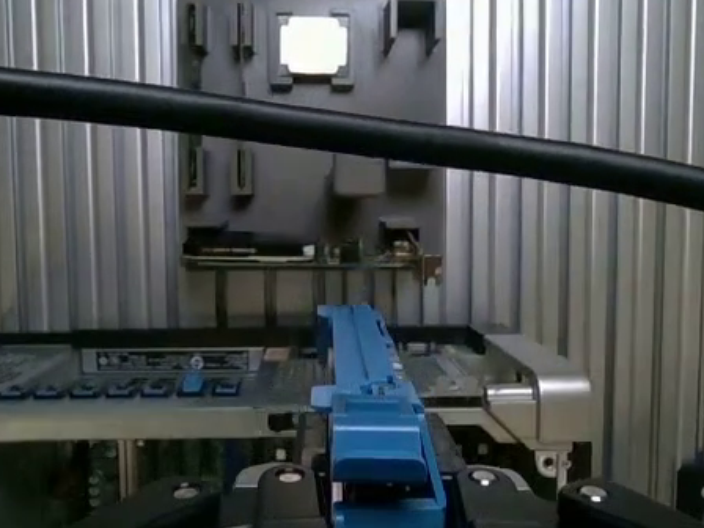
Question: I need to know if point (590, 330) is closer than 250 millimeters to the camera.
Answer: no

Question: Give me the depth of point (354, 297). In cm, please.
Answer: approximately 50.2 centimeters

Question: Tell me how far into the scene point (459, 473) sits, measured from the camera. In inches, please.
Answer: approximately 4.6 inches

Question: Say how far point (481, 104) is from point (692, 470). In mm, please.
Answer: approximately 355 millimeters

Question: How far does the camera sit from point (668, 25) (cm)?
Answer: approximately 50.8 centimeters

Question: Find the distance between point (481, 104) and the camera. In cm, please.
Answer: approximately 49.8 centimeters

